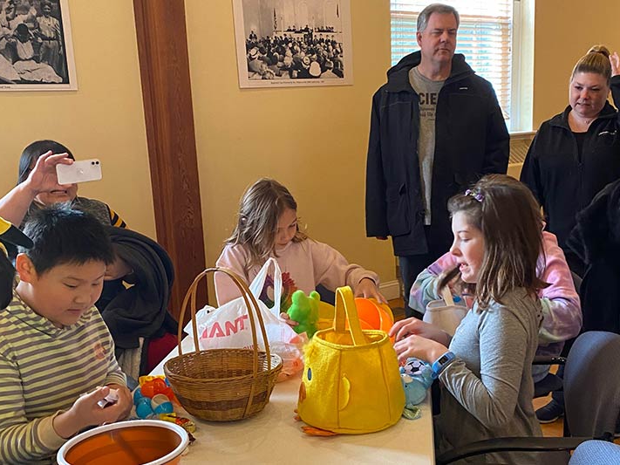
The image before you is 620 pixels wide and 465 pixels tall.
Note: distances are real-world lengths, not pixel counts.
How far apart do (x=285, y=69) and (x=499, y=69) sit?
1.78 meters

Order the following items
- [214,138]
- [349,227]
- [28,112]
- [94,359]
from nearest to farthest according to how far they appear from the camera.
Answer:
[94,359] < [28,112] < [214,138] < [349,227]

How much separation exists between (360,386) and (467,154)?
1704 millimetres

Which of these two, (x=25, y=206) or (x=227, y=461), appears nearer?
(x=227, y=461)

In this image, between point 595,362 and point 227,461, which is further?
point 595,362

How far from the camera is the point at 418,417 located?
49.0 inches

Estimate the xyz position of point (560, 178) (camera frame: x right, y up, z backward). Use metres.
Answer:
(1.12, 0.24, -2.74)

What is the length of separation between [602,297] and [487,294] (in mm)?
1089

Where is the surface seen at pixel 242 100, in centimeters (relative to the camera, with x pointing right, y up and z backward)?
(-36, 71, -329)

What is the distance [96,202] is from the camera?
232 cm

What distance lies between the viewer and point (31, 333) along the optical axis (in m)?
1.21

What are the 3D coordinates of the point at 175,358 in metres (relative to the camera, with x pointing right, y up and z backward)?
(-0.29, -0.27, -1.32)

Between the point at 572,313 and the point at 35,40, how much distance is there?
7.88 feet

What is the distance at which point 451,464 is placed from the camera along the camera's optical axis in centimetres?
140

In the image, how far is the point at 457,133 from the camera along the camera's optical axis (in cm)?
261

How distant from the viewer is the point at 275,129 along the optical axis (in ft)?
11.3

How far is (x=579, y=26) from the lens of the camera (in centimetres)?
447

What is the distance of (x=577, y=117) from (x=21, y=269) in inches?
94.8

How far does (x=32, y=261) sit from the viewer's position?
1207 millimetres

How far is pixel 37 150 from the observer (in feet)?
7.25

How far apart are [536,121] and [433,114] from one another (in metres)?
2.09

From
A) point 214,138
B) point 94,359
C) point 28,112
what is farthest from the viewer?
point 214,138

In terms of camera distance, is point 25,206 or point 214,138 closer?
point 25,206
